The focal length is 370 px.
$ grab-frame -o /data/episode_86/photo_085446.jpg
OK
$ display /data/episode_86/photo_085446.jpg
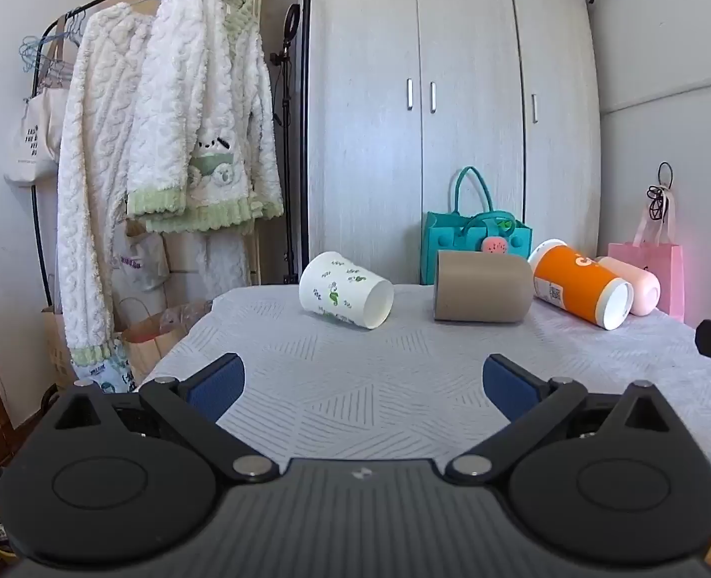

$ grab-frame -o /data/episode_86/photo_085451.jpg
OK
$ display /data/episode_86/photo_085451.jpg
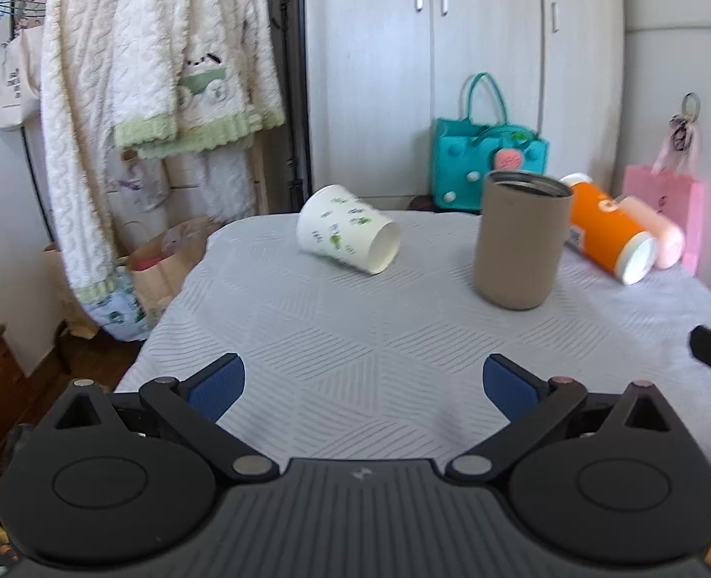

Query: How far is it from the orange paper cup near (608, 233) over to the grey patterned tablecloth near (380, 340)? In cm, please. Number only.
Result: 27
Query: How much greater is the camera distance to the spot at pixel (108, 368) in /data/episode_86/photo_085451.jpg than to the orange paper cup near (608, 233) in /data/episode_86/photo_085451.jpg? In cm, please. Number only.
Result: 76
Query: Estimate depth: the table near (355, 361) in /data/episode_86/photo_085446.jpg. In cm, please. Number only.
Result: 31
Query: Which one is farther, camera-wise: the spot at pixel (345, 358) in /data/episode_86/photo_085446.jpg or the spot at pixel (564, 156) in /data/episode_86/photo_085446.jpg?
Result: spot at pixel (564, 156) in /data/episode_86/photo_085446.jpg
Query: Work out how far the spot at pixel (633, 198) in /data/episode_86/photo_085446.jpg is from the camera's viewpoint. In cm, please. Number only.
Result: 96
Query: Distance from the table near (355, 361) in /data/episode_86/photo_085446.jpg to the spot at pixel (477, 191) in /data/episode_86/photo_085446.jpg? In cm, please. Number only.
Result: 92
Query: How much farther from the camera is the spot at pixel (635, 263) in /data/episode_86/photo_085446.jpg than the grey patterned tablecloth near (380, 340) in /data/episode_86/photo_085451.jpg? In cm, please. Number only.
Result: 61
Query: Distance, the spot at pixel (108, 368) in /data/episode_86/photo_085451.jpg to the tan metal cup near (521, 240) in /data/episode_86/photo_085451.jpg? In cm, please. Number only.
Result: 133
